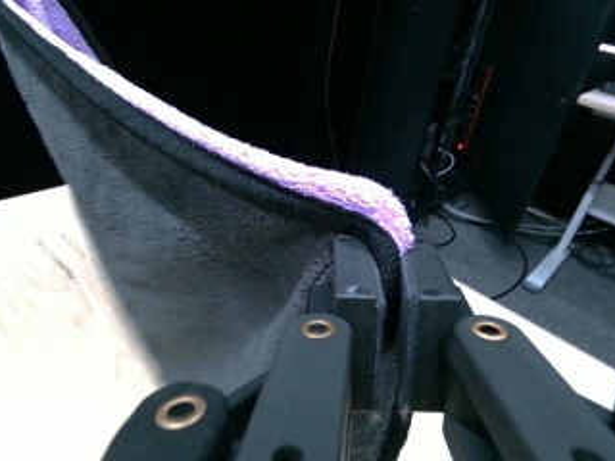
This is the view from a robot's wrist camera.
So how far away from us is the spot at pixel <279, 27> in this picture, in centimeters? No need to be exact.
131 centimeters

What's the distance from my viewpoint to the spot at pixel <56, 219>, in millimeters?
538 millimeters

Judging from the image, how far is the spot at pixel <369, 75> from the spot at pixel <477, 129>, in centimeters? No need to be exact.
71 centimeters

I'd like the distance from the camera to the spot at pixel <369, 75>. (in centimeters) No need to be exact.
158 centimeters

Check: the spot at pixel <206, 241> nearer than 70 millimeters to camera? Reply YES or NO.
NO

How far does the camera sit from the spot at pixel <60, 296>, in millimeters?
433 millimeters

